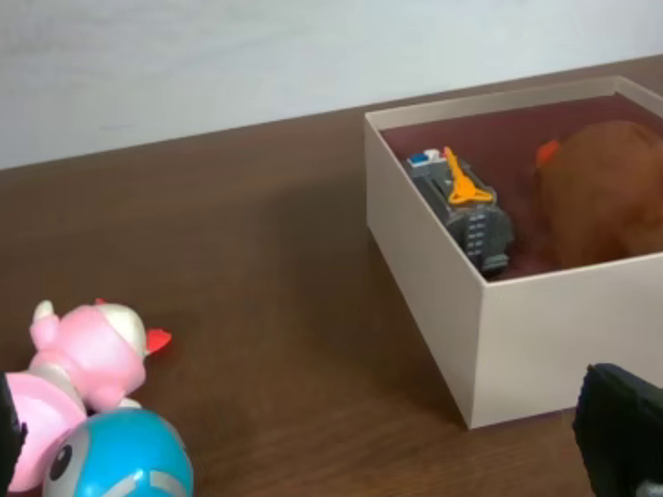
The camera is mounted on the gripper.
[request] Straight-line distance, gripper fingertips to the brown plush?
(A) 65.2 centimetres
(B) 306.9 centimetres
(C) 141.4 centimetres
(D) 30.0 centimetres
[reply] (D) 30.0 centimetres
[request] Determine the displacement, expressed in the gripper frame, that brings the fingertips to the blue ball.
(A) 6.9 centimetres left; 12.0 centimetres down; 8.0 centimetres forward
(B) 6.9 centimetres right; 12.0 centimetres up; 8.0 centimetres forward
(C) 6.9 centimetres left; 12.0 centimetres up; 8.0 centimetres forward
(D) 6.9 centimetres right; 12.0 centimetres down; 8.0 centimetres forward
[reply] (A) 6.9 centimetres left; 12.0 centimetres down; 8.0 centimetres forward
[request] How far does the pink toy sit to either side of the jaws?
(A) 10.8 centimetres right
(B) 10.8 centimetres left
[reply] (B) 10.8 centimetres left
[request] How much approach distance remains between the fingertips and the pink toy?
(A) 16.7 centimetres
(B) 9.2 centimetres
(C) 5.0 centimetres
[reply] (A) 16.7 centimetres
